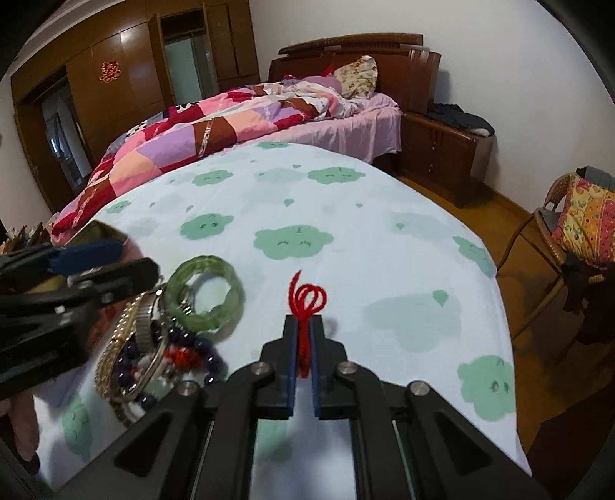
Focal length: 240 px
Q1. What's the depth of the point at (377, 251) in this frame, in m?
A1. 0.183 metres.

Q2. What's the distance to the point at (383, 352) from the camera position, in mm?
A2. 127 millimetres.

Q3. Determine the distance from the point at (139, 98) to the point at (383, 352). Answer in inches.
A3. 136.4 inches.

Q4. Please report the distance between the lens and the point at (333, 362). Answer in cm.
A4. 8.3 centimetres.

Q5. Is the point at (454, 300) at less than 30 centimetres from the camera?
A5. Yes.

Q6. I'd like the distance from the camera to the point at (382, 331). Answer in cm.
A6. 13.7 centimetres.

